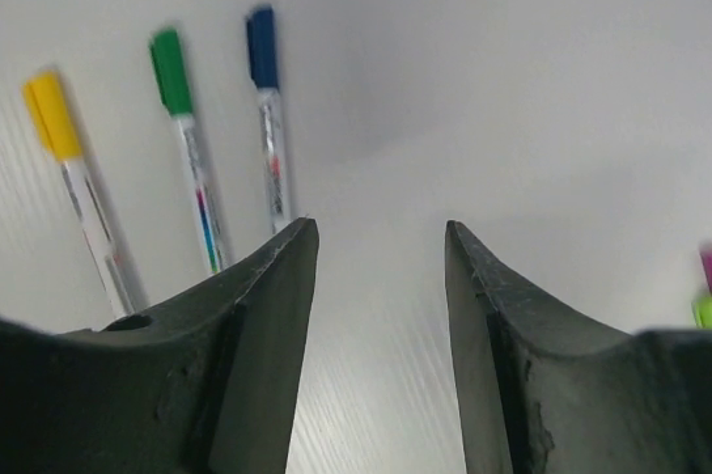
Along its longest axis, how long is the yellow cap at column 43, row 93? Around 4.0 centimeters.
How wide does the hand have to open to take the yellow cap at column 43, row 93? Around 1.7 centimeters.
